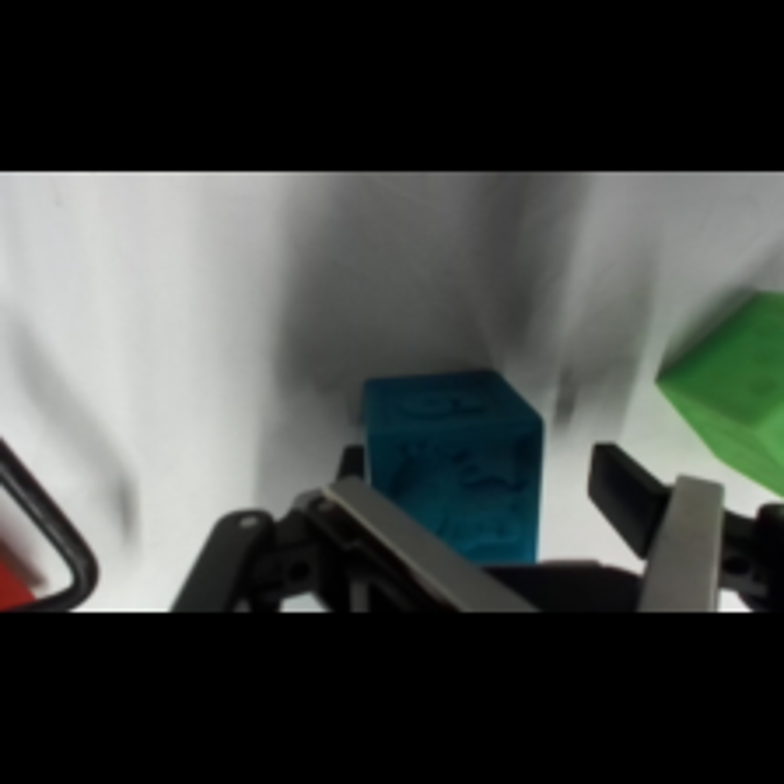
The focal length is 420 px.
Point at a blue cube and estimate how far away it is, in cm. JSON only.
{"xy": [460, 453], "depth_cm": 13.1}
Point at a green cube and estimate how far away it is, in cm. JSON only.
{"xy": [729, 386], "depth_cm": 15.2}
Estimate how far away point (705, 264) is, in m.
0.165
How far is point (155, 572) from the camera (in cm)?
19.4
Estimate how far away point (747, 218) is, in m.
0.161
